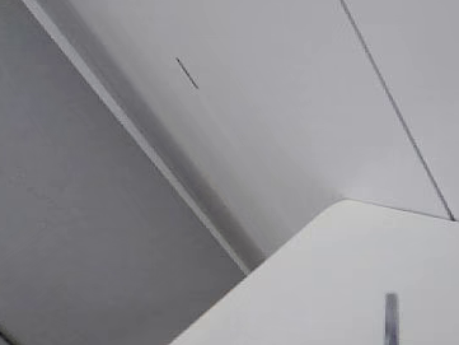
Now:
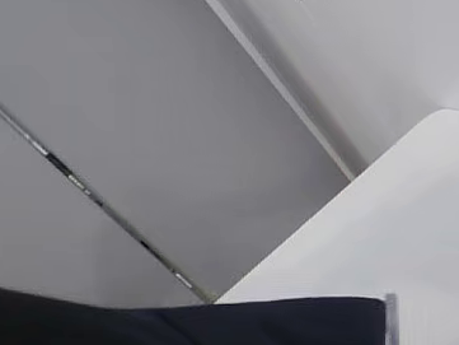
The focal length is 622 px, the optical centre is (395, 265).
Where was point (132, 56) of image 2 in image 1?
[8, 144]
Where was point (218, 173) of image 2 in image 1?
[99, 265]
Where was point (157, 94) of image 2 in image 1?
[33, 184]
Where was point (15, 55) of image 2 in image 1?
out of view
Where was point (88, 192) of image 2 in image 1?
out of view
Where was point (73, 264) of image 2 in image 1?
out of view
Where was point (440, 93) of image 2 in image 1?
[342, 186]
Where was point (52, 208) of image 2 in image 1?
out of view
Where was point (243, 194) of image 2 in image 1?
[127, 286]
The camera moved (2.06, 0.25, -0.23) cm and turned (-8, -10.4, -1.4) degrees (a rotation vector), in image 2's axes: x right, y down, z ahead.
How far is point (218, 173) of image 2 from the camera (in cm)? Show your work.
In image 1: (99, 265)
Lens distortion: small
With the camera's turn undone = (99, 265) rotated by (8, 10.4, 1.4) degrees = (227, 175)
Shift in x = 227 - 218 = 9 px, too small to triangulate
Depth ≈ 119.2 cm
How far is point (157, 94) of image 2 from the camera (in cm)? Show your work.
In image 1: (33, 184)
Lens distortion: small
With the camera's turn undone = (33, 184) rotated by (8, 10.4, 1.4) degrees = (166, 97)
Shift in x = 166 - 157 = 9 px, too small to triangulate
Depth ≈ 109.7 cm
